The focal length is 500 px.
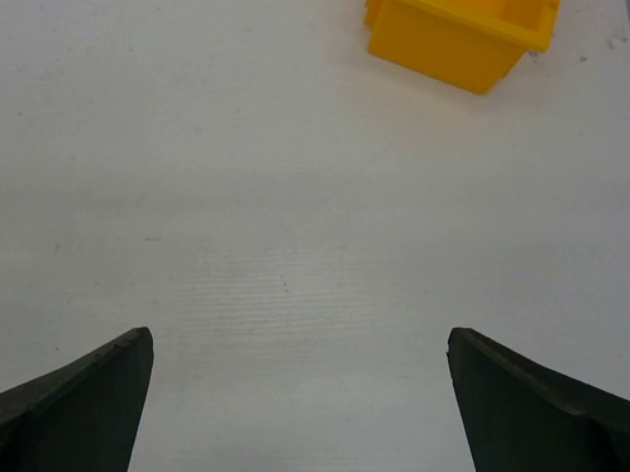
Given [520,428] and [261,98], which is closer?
[520,428]

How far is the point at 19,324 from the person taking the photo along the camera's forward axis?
1.019 feet

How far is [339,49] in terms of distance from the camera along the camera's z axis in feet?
1.284

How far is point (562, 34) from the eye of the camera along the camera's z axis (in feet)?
1.384

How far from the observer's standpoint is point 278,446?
31.0cm

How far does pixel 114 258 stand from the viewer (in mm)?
329

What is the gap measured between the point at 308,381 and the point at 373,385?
44 mm

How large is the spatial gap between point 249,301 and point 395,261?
106 millimetres

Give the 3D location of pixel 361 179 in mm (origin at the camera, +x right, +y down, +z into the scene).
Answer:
(33, -41, 366)

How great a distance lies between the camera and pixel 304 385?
322mm

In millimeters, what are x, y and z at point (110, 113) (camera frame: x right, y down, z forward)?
(-145, -87, 355)

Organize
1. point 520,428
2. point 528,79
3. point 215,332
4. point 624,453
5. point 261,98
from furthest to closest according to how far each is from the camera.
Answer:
point 528,79 → point 261,98 → point 215,332 → point 520,428 → point 624,453

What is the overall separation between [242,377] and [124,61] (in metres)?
0.242

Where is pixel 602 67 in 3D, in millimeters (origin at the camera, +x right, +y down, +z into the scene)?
(236, -138, 418)

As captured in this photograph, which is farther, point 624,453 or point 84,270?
point 84,270

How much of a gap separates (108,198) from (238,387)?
0.512ft

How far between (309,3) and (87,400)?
1.213ft

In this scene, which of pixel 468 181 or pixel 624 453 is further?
pixel 468 181

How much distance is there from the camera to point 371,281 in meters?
0.347

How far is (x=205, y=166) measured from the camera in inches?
13.93

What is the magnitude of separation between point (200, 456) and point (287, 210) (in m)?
0.172

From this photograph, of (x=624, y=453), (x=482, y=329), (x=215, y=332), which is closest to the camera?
(x=624, y=453)

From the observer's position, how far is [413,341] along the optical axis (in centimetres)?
33.9
